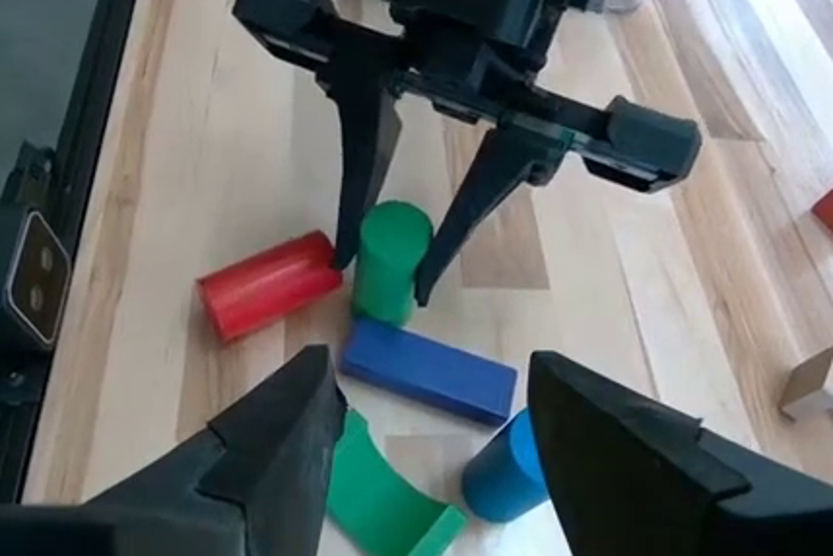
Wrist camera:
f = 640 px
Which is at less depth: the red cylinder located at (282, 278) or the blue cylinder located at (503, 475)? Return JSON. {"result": "blue cylinder"}
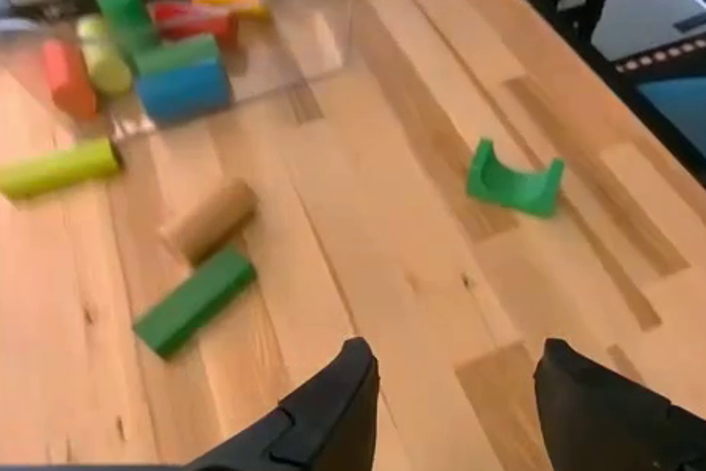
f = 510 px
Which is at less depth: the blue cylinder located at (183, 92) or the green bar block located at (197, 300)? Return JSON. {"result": "green bar block"}
